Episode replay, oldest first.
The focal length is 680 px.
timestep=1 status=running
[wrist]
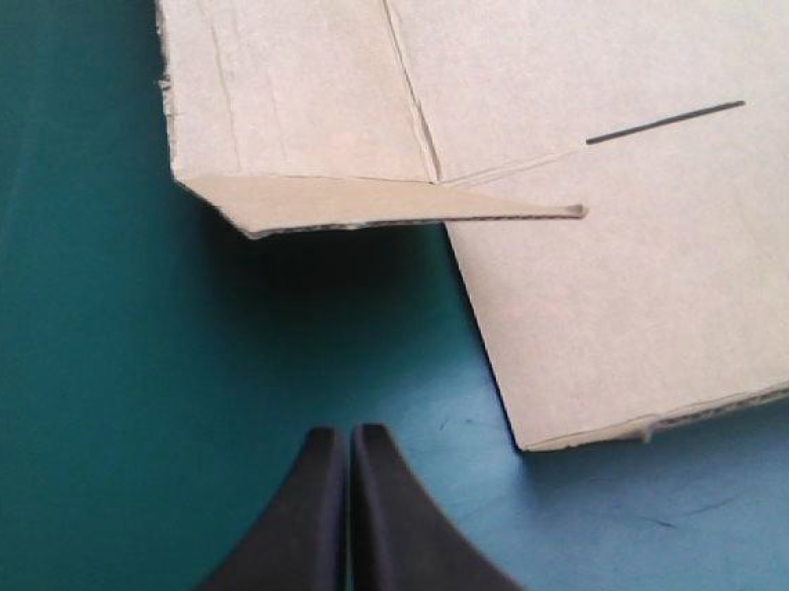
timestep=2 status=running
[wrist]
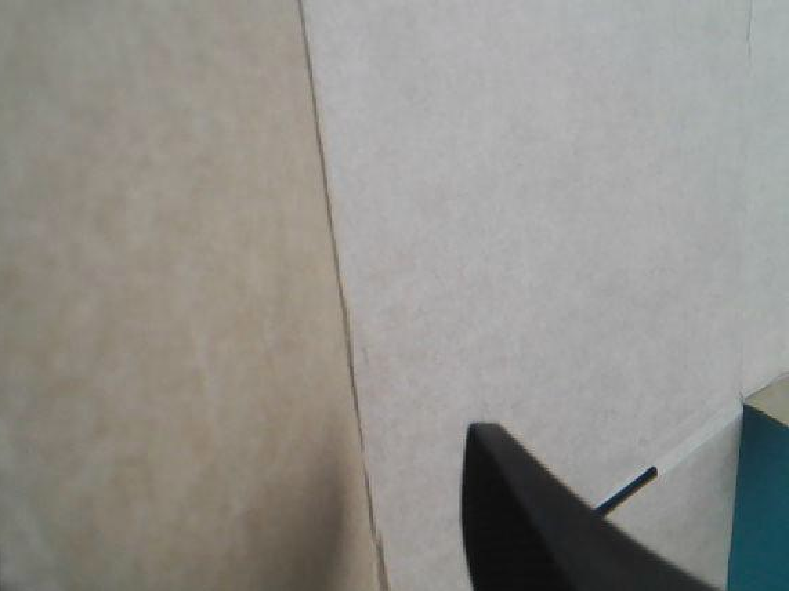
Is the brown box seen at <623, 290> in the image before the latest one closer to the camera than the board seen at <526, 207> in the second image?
no
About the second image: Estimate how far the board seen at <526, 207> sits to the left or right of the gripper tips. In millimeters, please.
right by 45 millimeters
